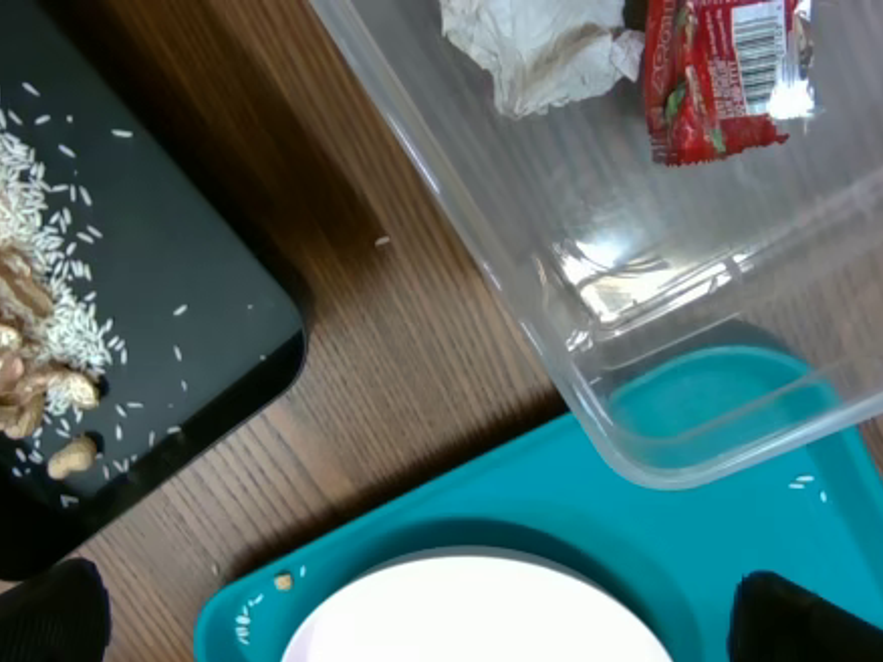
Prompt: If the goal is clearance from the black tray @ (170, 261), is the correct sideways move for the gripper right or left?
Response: right

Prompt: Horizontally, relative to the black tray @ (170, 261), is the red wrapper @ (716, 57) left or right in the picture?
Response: right

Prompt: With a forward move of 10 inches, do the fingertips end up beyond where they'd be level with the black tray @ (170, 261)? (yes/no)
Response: Yes.

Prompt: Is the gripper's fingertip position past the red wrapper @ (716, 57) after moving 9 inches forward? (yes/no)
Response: Yes.

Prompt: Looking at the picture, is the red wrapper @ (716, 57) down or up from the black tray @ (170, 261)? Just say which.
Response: up

